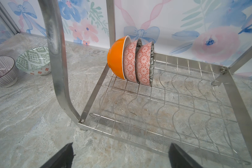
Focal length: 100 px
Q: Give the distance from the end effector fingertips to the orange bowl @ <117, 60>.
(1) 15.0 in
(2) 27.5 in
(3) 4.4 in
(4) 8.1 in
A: 4
